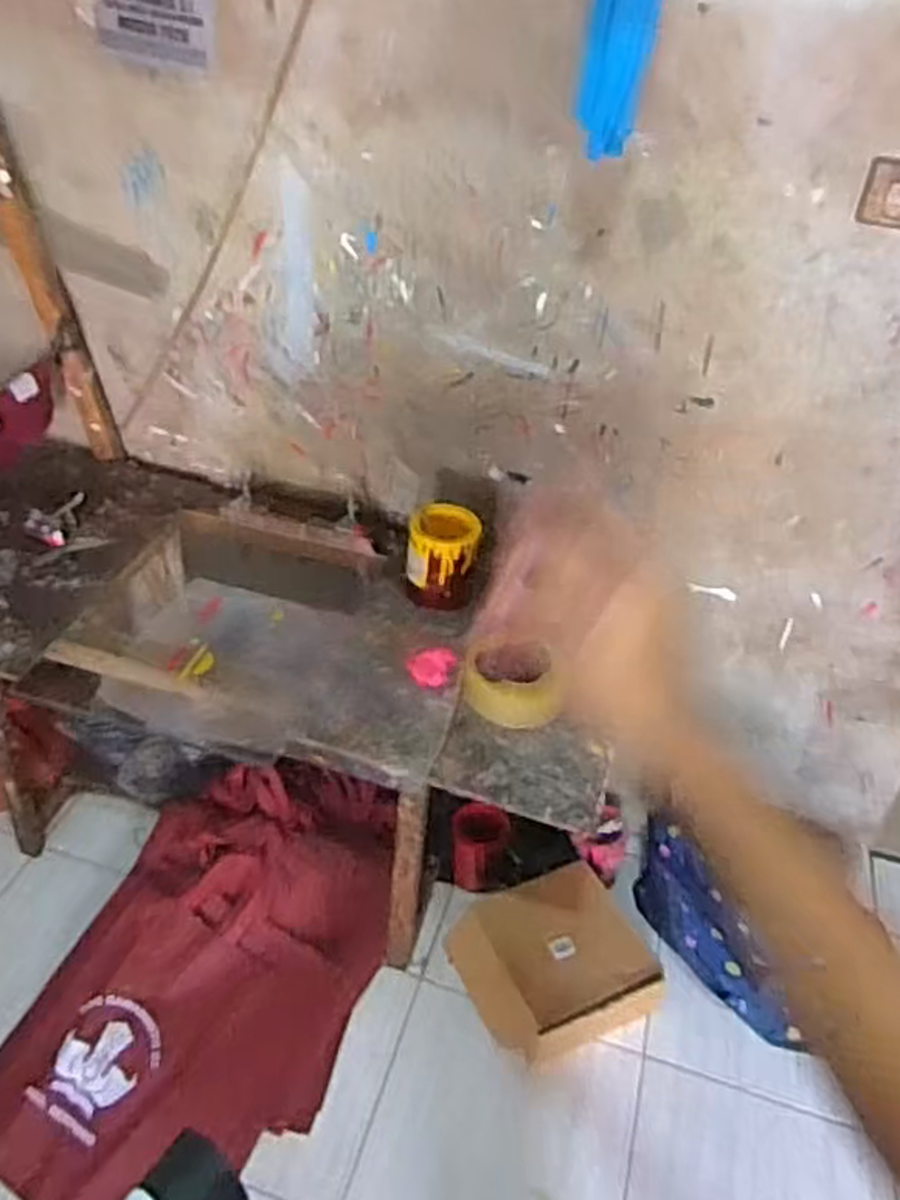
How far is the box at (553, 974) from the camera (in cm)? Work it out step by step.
Opposite edges: (476, 1011), (633, 926)
Actual span ≈ 31.2 cm
Span in pixels = √((633 − 476)² + (1011 − 926)²) = 179 px
Focal length ≈ 950 px
Distance from the camera = focal length × actual span / span in pixels = 950 × 31.2 / 179 = 165.6 cm
